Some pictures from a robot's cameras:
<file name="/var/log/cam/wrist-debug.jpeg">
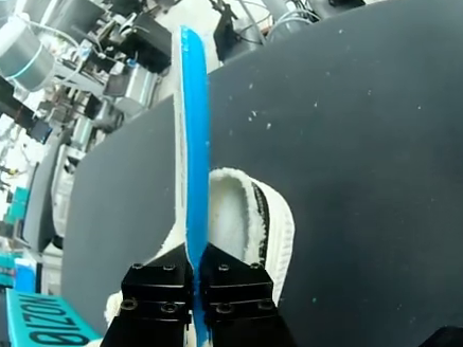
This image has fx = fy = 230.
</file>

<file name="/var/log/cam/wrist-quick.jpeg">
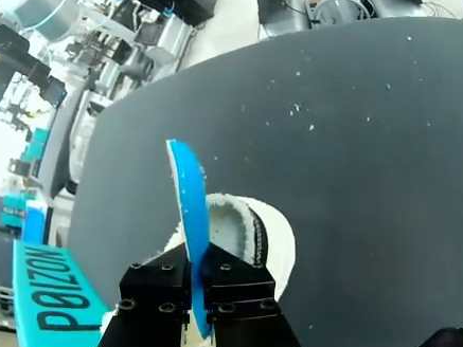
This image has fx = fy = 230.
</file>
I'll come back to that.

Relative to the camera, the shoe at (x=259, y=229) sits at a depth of 119 mm.
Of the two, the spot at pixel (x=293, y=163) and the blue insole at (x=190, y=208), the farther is the spot at pixel (x=293, y=163).
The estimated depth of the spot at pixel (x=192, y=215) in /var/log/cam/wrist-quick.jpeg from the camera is 94 mm.
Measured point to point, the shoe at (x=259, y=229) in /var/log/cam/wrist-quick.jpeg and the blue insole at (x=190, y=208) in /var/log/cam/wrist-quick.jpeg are 44 mm apart.
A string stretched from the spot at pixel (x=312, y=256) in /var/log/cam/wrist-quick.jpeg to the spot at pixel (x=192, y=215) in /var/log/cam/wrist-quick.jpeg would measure 104 mm.
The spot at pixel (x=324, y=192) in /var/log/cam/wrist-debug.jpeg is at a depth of 160 mm.
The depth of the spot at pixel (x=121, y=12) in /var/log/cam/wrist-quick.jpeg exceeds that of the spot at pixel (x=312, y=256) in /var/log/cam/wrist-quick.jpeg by 1431 mm.
